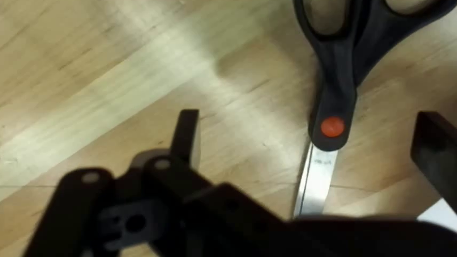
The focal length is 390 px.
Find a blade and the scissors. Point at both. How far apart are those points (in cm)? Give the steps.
Blade: at (318, 162), depth ≈ 20.4 cm
Scissors: at (376, 27), depth ≈ 17.2 cm
Gap across the image ≈ 6.8 cm
Depth gap = 20.4 - 17.2 = 3.2 cm
Distance = √(gap across the image² + depth gap²) = √(6.8² + 3.2²) = 7.5 cm
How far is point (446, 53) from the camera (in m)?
0.181
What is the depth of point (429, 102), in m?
0.190
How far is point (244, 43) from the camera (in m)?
0.192
